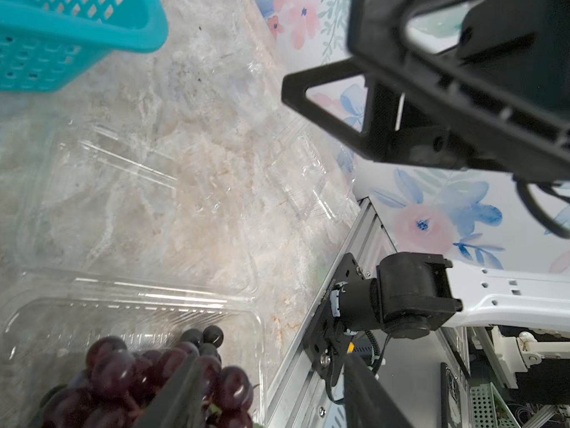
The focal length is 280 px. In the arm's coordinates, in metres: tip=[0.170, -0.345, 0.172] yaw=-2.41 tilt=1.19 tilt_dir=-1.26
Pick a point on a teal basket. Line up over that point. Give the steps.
Teal basket: pixel (1, 20)
Where the gripper would land: (109, 375)
Gap right in the picture ≈ -0.112 m
Gap up in the picture ≈ 0.118 m
Picture right, in the arm's axes = (cos(yaw), sin(yaw)) = (cos(-2.41), sin(-2.41)) = (-0.744, -0.668)
Picture up, in the arm's axes = (-sin(yaw), cos(yaw)) = (0.668, -0.744)
Move = gap right × picture right + gap up × picture up = -0.112 × (-0.744, -0.668) + 0.118 × (0.668, -0.744) = (0.162, -0.013) m
New position = tip + move = (0.170, -0.345) + (0.162, -0.013) = (0.332, -0.358) m
Distance to move = √(0.162² + (-0.013)²) = 0.163 m
Lined up before moving (within 0.02 m)? 0.163 ≥ 0.02, so no
